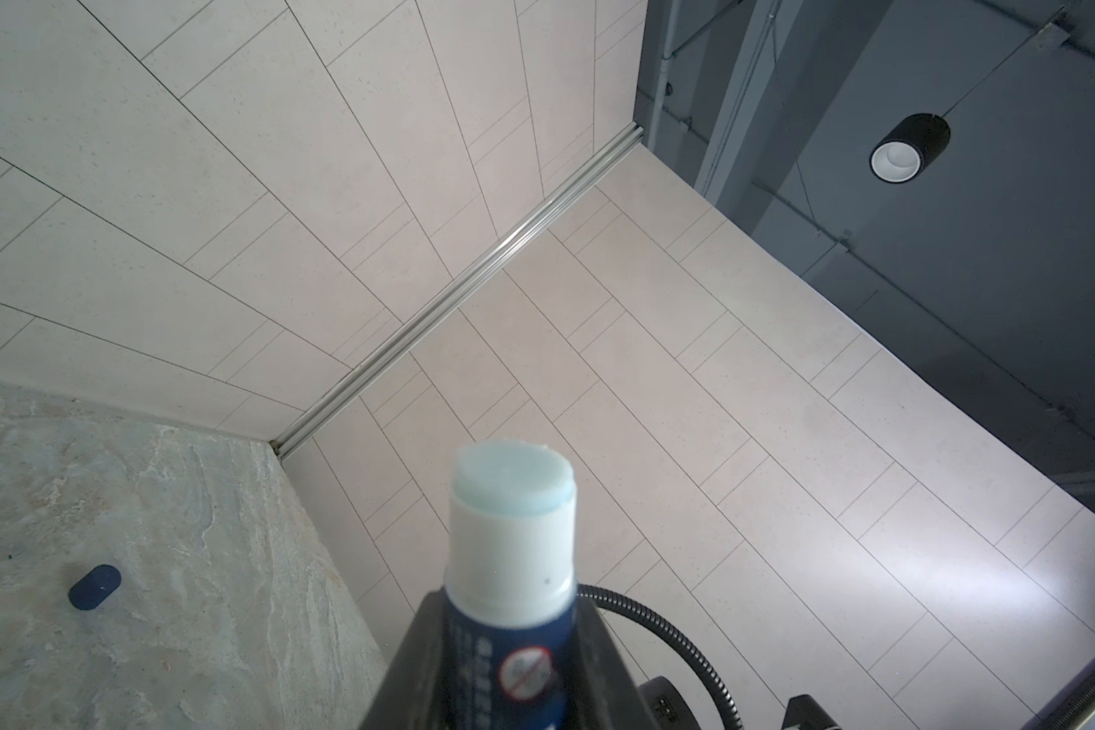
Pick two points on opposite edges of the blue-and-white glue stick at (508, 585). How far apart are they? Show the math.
True span ≈ 2.3 cm
Edge pixels: (445, 585), (576, 585)
Apparent span = 576 - 445 = 131 px
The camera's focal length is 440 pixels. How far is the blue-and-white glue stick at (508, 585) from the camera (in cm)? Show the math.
Distance from the camera = focal length * true span / apparent span = 440 * 2.3 / 131 = 7.7 cm
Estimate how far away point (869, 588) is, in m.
0.655
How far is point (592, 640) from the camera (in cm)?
7.6
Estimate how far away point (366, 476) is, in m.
0.843
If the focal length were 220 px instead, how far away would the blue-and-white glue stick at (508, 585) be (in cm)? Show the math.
Distance from the camera = focal length * true span / apparent span = 220 * 2.3 / 131 = 3.9 cm
